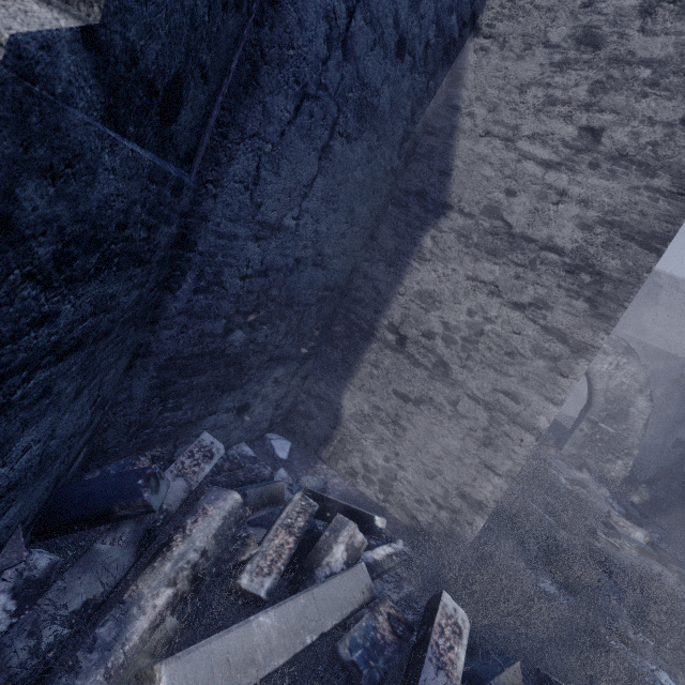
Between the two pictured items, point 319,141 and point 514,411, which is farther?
point 514,411

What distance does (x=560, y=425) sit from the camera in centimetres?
1333

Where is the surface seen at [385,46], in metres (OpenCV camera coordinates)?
(0.32, -2.20, 2.55)

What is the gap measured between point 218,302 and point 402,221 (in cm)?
235

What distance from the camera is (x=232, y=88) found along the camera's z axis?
1.73 meters

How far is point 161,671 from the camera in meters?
1.25

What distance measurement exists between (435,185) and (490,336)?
1.71 m

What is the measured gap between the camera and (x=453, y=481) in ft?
11.9

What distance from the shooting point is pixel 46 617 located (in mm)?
1396

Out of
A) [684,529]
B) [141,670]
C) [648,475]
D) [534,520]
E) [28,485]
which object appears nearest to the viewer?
[28,485]

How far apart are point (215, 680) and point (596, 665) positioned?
2826 millimetres

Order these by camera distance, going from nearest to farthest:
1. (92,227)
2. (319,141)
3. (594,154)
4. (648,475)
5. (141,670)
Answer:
(92,227), (141,670), (319,141), (594,154), (648,475)

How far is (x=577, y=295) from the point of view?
3.18 meters

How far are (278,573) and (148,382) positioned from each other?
1.43 m

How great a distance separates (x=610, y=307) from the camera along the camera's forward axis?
308cm

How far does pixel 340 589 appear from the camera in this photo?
2.12 meters

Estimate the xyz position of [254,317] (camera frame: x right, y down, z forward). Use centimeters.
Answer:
(-72, -21, 281)

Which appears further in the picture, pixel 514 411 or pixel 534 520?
pixel 534 520

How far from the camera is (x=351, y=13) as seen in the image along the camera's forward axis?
213cm

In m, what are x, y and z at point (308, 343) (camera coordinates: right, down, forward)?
(-0.38, 0.01, 3.86)

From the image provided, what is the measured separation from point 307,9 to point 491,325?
9.38ft

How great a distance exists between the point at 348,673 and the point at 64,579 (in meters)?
1.47

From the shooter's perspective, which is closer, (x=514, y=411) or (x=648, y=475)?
(x=514, y=411)
